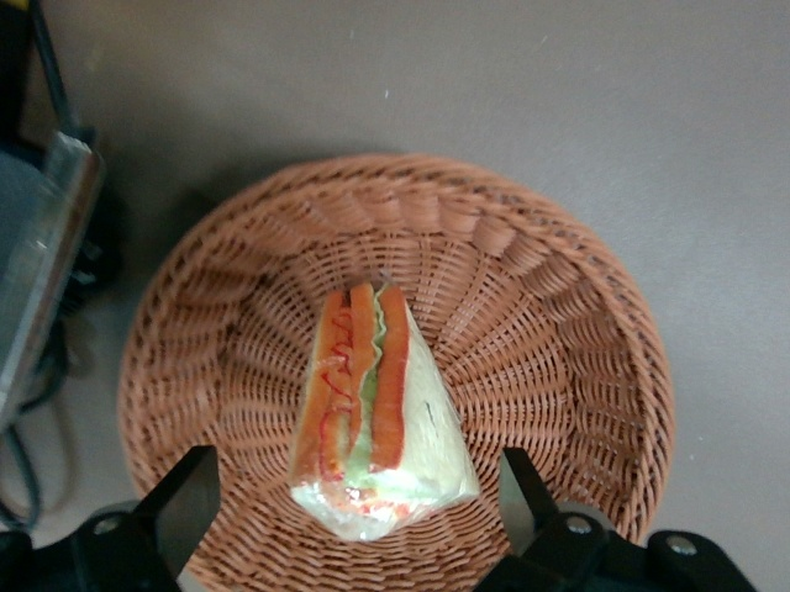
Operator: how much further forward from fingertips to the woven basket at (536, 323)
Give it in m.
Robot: 0.115
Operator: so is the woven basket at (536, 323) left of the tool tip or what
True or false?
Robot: false
